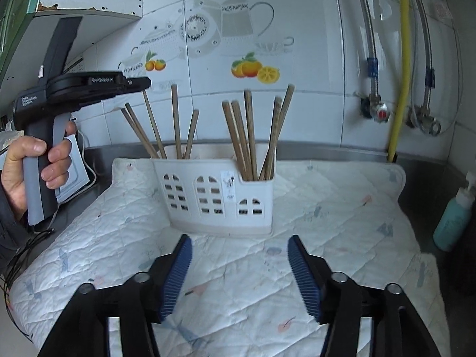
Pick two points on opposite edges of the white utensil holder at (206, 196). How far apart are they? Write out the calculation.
Actual span ≈ 15.5 cm
Edges: (212, 144), (212, 234)
Span in the image = 234 - 144 = 90 px
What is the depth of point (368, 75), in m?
0.278
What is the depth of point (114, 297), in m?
0.063
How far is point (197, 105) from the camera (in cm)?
43.1
